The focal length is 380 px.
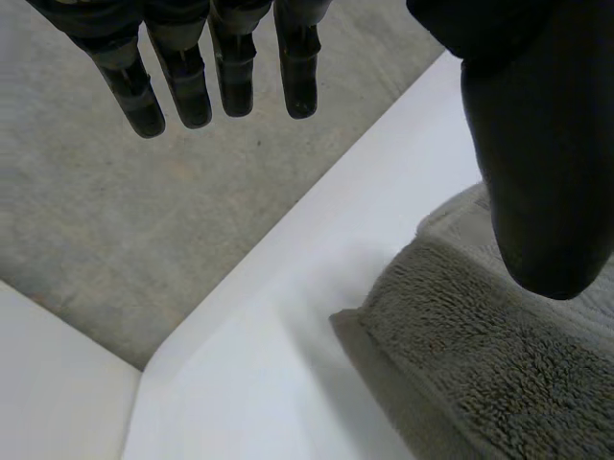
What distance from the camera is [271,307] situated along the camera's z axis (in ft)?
1.209

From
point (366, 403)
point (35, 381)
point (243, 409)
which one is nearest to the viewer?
point (366, 403)

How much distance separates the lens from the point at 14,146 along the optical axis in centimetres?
45.6

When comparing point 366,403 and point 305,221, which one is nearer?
point 366,403

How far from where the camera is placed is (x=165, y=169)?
0.510m

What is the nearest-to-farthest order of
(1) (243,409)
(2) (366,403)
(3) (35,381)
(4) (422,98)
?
(2) (366,403), (1) (243,409), (3) (35,381), (4) (422,98)

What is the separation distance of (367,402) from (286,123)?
1.383 ft

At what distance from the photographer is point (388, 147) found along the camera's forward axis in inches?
18.25

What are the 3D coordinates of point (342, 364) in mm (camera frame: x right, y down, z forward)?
(22, 86, 244)

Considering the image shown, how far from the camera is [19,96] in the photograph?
1.462ft

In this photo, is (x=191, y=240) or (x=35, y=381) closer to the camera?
(x=35, y=381)

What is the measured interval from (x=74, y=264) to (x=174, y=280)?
5.14 inches

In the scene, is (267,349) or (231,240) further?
(231,240)

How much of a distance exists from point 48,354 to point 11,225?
0.174 metres

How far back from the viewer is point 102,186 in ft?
1.618

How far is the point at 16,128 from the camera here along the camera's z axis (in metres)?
0.452

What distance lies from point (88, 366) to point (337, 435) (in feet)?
1.278

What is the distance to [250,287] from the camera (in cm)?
45.0

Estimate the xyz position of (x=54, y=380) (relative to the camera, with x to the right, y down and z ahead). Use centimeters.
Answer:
(-27.4, 16.0, 40.3)

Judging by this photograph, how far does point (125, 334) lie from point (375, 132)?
46.3 centimetres

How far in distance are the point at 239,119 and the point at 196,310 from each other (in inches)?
11.04

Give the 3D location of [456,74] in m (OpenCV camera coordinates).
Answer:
(0.190, -0.204, 0.480)

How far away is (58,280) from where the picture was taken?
0.502 metres
